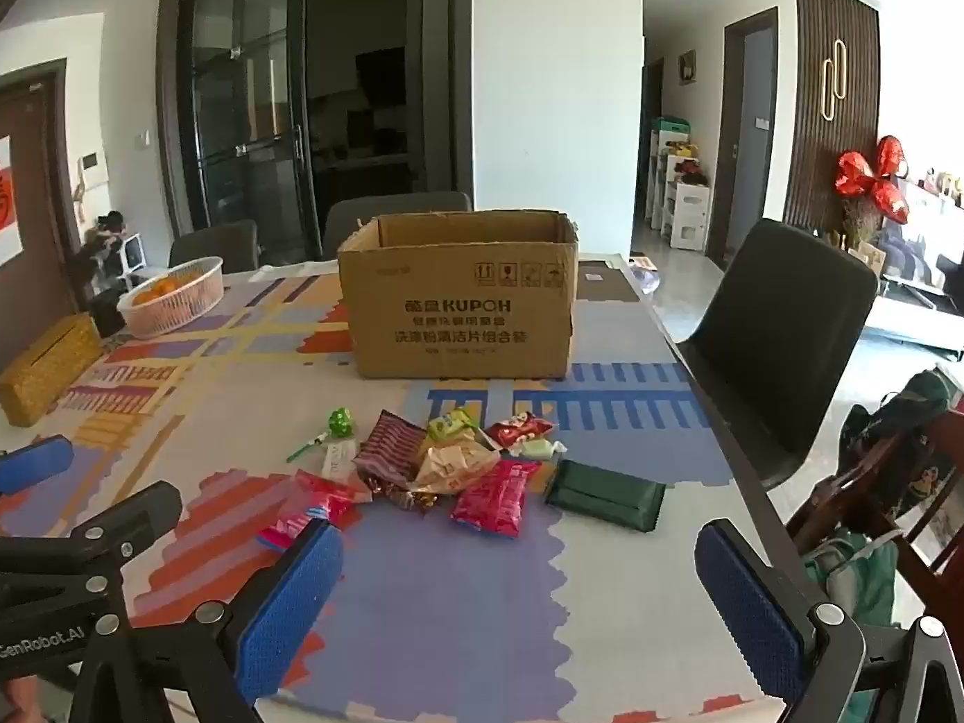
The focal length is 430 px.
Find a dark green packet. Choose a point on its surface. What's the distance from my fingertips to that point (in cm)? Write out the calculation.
Where the fingertips would meet: pixel (523, 511), depth ≈ 12.9 cm
Dark green packet: pixel (623, 499), depth ≈ 31.0 cm
Ahead = object depth - fingertip depth = 31.0 - 12.9 = 18.1 cm
Right of the fingertips ≈ 7.7 cm
Down from the fingertips ≈ 4.4 cm
Distance = √(ahead² + right² + down²) = √(18.1² + 7.7² + 4.4²) = 20.2 cm
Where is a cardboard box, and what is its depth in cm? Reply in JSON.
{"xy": [458, 296], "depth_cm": 39.7}
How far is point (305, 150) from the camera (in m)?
1.425
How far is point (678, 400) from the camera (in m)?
0.426
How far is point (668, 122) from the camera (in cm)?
336.0
